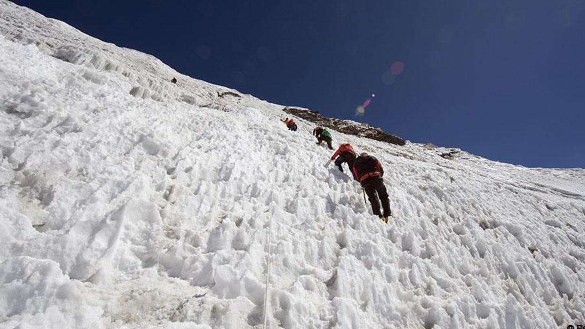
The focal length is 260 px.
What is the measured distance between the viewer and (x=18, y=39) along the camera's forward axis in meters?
13.1

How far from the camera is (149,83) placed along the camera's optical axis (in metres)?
14.1

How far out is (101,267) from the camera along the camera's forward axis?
10.8 ft

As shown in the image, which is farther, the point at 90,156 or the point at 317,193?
the point at 317,193

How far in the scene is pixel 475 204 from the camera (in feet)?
29.7

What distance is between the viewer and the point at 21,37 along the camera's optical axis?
45.8 feet

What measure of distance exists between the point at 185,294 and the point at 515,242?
884cm

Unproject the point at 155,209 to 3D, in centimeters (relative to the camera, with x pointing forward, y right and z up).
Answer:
(446, -234, -76)

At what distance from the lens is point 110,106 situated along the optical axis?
7548 millimetres

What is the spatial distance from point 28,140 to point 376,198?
7.51 meters

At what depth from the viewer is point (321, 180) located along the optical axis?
26.5 ft

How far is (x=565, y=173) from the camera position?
2250 centimetres

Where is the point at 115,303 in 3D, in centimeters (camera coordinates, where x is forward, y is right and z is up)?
(300, -204, -160)

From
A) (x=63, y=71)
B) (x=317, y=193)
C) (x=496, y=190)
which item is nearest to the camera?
(x=317, y=193)

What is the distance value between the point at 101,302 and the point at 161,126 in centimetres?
569

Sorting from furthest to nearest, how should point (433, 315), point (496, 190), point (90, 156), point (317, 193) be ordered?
point (496, 190)
point (317, 193)
point (90, 156)
point (433, 315)

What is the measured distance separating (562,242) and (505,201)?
2575mm

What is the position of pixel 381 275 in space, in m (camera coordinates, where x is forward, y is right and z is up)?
(4.75, 1.63, -2.04)

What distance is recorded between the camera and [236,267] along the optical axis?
12.8ft

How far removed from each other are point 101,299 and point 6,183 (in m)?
2.68

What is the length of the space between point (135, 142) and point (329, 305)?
5638 mm

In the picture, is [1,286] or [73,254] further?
[73,254]

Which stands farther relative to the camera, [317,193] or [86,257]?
[317,193]
